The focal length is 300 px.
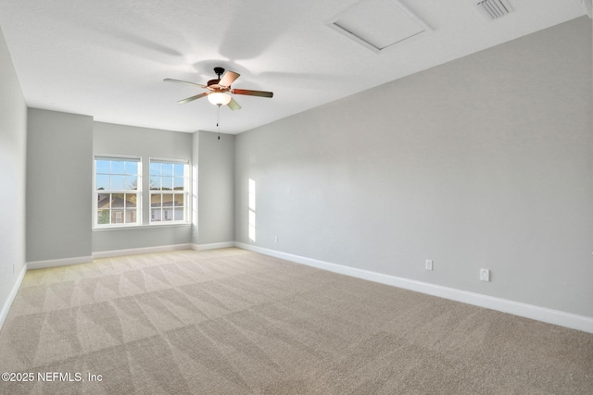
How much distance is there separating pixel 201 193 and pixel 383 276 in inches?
176

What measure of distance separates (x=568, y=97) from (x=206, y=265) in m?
5.25

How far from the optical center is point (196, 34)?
2.86m

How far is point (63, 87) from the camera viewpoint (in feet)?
13.6

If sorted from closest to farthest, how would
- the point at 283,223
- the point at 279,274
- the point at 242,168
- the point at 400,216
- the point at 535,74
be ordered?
the point at 535,74 < the point at 400,216 < the point at 279,274 < the point at 283,223 < the point at 242,168

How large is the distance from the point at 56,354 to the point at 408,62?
4.33 meters

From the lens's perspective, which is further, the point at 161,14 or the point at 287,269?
the point at 287,269

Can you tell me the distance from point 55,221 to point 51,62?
3050mm

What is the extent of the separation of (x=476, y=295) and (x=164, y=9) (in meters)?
4.07

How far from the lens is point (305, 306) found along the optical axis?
11.0 ft

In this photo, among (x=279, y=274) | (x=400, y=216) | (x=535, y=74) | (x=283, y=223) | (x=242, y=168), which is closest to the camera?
(x=535, y=74)

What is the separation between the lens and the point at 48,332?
2.71 meters

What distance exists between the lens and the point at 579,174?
106 inches

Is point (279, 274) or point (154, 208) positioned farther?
point (154, 208)

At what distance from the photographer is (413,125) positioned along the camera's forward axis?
3.87 meters

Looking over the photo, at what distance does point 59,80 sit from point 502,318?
5.77 m

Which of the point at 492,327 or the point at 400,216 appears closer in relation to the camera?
the point at 492,327

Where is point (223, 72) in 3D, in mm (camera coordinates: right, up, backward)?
(-879, 1511, -3684)

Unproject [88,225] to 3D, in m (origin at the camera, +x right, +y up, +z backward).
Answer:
(-3.81, -0.51, -5.59)

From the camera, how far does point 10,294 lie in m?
3.42

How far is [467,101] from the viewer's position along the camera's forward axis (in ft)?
11.1

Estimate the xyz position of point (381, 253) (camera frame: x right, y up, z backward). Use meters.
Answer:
(1.17, -0.78, -4.21)

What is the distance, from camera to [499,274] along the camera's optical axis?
3141 millimetres
